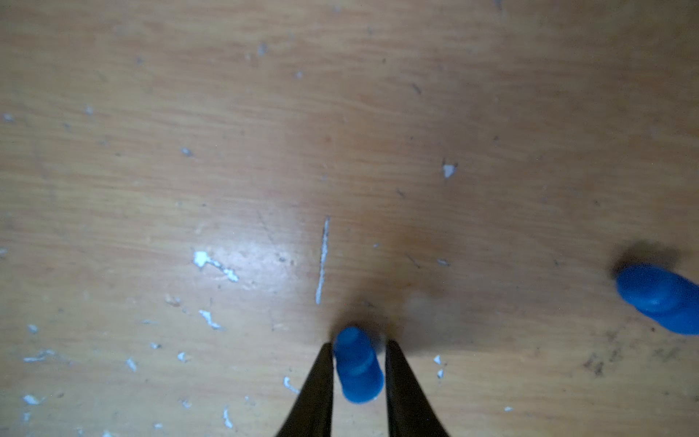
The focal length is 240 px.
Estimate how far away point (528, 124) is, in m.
0.07
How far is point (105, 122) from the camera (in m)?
0.07
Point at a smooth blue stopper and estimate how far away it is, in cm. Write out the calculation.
Position in the image: (358, 370)
Edge pixels: (336, 370), (377, 358)
Size in pixels = sqrt((377 - 336)^2 + (370 - 358)^2) = 43 px
Physical size ≈ 1.4 cm
Depth = focal length * physical size / size in pixels = 240 * 1.4 / 43 = 7.8 cm
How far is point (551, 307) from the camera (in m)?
0.09
